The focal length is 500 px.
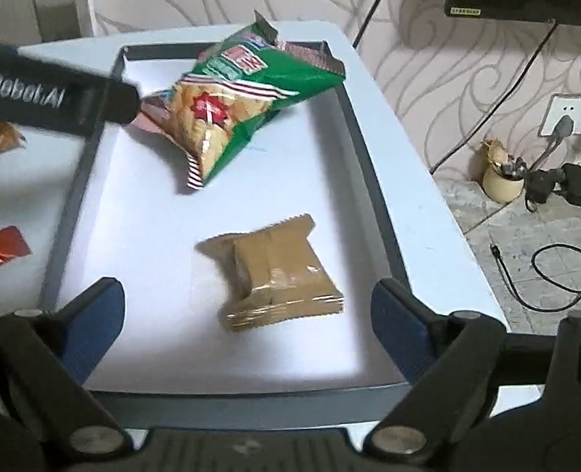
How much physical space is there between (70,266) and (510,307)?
0.654 m

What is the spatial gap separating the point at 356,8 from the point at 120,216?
0.471m

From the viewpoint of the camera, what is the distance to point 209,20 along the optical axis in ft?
2.000

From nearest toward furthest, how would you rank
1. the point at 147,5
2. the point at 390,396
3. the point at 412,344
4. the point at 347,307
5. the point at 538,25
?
the point at 412,344
the point at 390,396
the point at 347,307
the point at 147,5
the point at 538,25

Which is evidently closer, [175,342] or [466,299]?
[175,342]

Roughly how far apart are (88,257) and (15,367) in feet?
0.723

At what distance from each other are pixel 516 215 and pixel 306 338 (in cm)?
70.1

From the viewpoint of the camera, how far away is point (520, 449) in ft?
0.182

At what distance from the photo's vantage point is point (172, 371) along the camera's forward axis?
0.239 meters

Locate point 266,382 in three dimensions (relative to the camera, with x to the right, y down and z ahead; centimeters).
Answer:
(-1.0, 7.1, 23.9)

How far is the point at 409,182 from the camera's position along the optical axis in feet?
1.133

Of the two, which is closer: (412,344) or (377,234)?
(412,344)

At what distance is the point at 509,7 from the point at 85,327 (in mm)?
638

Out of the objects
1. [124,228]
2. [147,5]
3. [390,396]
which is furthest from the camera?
[147,5]

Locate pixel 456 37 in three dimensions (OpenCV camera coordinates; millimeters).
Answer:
(245, -279, 672)

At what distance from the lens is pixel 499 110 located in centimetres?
78.2

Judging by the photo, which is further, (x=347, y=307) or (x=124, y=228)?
(x=124, y=228)

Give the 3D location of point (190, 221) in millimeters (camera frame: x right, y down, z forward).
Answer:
(-61, -8, 307)

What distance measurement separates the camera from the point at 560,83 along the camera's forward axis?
0.755 meters

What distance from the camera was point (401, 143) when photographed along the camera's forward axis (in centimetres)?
37.3

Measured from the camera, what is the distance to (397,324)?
11.9 centimetres

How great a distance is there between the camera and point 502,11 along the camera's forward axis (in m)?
0.566

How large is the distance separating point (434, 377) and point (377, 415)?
0.162 metres
